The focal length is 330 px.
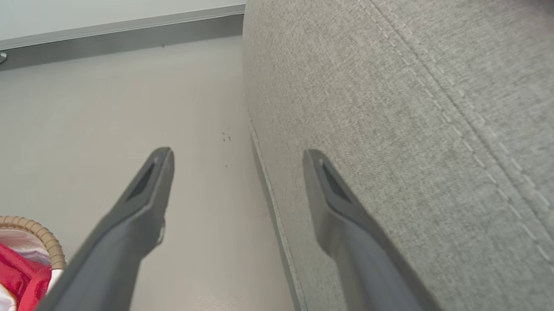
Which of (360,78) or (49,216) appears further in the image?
(49,216)

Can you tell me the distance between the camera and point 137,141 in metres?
0.538

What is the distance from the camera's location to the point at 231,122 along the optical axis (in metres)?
0.576

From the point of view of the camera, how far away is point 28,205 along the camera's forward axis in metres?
0.451

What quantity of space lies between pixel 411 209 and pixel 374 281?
0.264 ft

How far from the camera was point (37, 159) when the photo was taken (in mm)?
502

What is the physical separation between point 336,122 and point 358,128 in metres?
0.016

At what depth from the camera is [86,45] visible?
68.1 cm

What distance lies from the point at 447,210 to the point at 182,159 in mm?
447

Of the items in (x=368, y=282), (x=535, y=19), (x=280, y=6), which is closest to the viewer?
(x=368, y=282)

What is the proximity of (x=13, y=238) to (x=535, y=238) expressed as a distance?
375 mm

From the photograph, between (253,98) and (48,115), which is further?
(48,115)

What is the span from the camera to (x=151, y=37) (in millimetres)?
691

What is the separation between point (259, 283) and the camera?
0.419 meters

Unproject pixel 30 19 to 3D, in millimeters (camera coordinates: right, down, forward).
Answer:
(-456, -256, 537)

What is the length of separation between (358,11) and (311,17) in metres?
0.037

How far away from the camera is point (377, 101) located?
162 millimetres

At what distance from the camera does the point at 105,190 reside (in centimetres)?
47.9

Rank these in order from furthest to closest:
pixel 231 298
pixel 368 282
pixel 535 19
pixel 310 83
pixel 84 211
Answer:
pixel 84 211 > pixel 231 298 > pixel 310 83 > pixel 535 19 > pixel 368 282

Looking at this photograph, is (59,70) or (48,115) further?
(59,70)

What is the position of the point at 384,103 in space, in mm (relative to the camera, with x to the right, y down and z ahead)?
(49, -24, 159)

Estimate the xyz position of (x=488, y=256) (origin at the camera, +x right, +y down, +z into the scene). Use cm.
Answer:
(7.1, 3.4, 11.8)

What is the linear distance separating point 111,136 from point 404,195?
0.528 m
